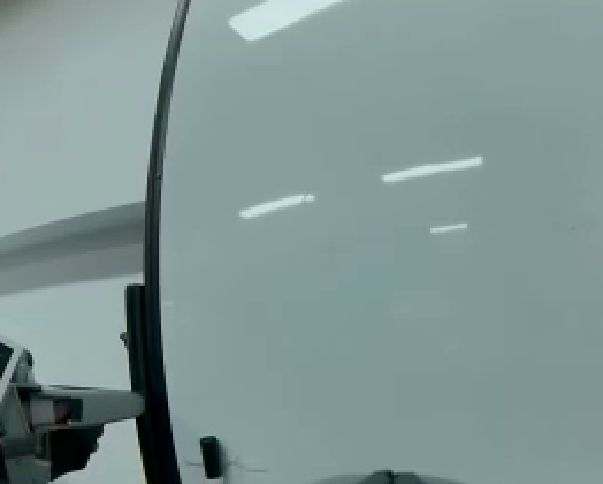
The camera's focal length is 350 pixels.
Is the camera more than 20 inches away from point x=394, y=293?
No.
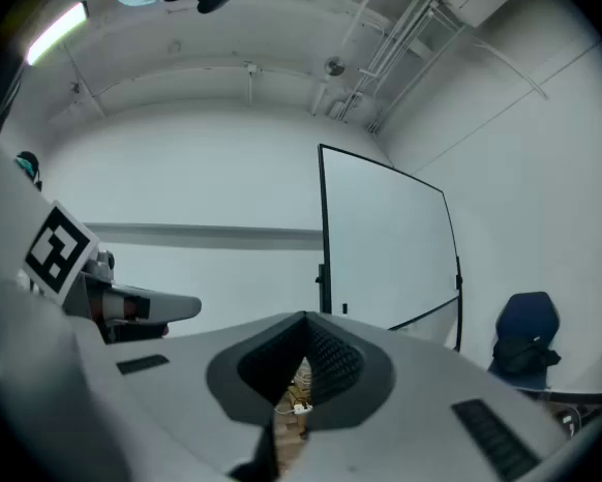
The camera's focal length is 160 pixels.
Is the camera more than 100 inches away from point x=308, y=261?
No.
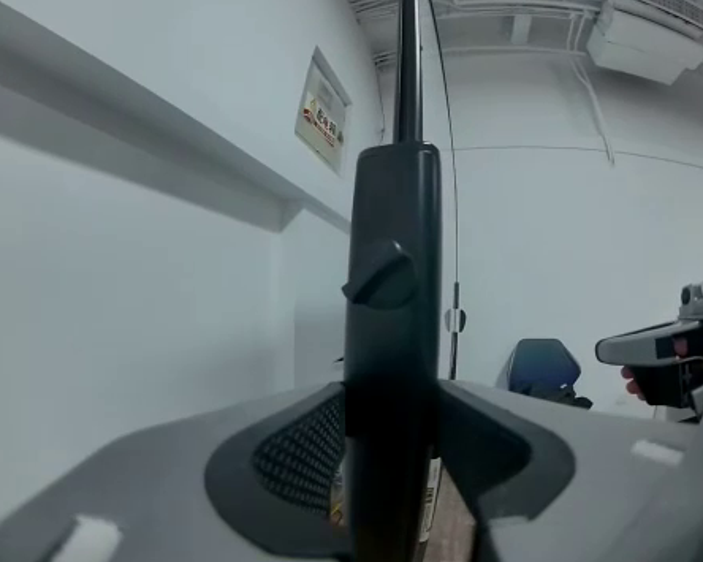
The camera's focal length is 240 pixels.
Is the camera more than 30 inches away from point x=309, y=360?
Yes.
